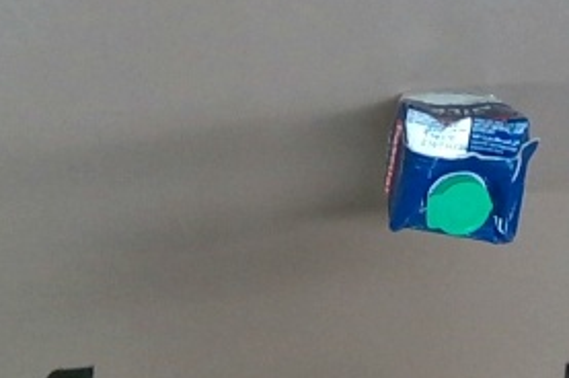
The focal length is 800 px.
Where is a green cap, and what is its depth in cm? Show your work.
Position in the image: (457, 198)
Opposite edges: (428, 204), (491, 204)
Apparent size = 491 - 428 = 63 px
Real size: about 3.3 cm
Depth = focal length * real size / apparent size = 800 * 3.3 / 63 = 41.9 cm
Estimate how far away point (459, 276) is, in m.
0.625
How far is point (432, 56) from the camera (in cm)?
60.5
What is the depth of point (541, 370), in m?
0.630
